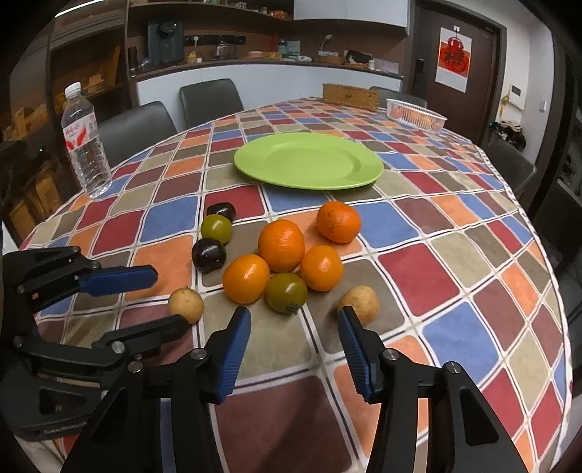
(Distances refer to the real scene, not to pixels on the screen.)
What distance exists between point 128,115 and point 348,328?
1.020 metres

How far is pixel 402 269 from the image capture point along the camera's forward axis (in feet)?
0.602

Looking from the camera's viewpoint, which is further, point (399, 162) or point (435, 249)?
point (399, 162)

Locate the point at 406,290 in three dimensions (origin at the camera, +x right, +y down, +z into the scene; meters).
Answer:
(0.093, 0.033, 0.168)

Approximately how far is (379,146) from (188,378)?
500 millimetres

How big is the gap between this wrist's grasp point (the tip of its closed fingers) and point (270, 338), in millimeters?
29

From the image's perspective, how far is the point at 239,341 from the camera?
0.316 ft

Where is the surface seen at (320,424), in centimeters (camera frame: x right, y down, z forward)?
(1.5, 9.9, 10.0)

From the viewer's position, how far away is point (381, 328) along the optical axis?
14.5cm

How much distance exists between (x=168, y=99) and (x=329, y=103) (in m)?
0.773

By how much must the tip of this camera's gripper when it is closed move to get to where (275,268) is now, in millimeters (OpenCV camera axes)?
(-15, -24, 33)

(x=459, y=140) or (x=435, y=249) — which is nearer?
(x=435, y=249)

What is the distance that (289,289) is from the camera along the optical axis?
0.142 meters

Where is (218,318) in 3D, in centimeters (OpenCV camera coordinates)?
(-5.4, 4.8, 14.8)

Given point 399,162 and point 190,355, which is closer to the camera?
point 190,355

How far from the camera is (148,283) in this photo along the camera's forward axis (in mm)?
136

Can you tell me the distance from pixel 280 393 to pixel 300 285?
0.071 metres

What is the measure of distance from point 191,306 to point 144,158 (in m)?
0.442

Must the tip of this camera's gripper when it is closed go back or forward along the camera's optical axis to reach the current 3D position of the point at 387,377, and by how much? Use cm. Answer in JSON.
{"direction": "back", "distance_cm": 6.1}

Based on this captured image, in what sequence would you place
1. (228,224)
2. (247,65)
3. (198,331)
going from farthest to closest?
(247,65), (228,224), (198,331)

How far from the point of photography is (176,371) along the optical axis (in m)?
0.063

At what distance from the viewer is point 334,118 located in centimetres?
59.8

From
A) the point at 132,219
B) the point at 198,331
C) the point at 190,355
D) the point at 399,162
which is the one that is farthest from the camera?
the point at 399,162

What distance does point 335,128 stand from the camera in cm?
49.6

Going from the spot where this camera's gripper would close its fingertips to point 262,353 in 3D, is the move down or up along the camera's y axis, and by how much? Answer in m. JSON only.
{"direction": "down", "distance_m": 0.029}

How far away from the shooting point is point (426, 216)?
244 mm

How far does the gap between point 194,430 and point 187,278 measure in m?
0.146
